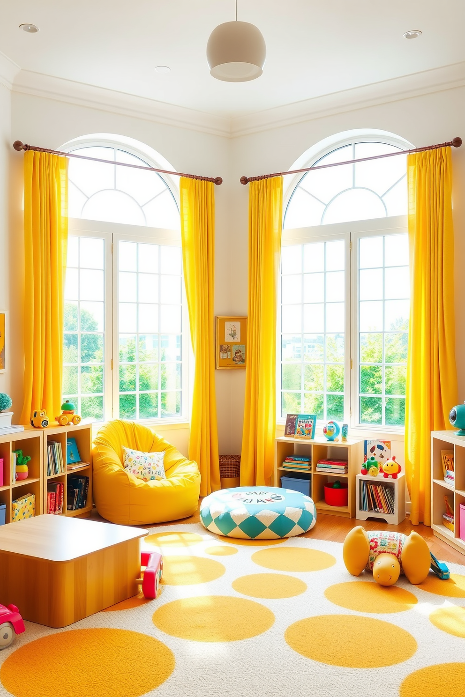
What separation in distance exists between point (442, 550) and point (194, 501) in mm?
1812

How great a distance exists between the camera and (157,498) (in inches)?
169

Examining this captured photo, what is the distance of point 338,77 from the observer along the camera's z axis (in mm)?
4566

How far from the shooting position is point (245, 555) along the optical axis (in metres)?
3.68

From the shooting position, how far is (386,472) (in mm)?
4383

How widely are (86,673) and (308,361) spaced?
344 centimetres

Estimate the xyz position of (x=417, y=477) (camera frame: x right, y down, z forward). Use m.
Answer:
(1.40, 0.98, 4.41)

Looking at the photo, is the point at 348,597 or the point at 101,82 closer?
the point at 348,597

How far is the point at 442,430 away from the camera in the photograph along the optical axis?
4.28 m

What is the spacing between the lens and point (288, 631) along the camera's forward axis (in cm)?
265

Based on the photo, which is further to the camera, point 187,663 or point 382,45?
point 382,45

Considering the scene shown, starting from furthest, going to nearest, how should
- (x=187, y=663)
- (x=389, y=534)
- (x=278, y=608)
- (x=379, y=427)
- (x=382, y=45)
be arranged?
(x=379, y=427), (x=382, y=45), (x=389, y=534), (x=278, y=608), (x=187, y=663)

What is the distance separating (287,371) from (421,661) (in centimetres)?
323

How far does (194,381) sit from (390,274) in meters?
1.93

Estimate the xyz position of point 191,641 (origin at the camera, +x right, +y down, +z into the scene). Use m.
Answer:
(-0.18, 1.29, 2.56)

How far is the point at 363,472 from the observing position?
14.8 feet

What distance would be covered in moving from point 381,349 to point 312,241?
116 centimetres

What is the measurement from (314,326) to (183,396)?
138 cm

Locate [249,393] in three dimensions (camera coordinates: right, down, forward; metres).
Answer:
(0.15, 0.40, 5.25)

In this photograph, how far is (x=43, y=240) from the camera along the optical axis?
4.45m

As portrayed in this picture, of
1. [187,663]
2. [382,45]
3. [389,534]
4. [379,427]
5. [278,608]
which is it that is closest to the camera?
[187,663]

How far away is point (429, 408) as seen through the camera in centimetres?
436

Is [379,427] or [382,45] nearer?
[382,45]
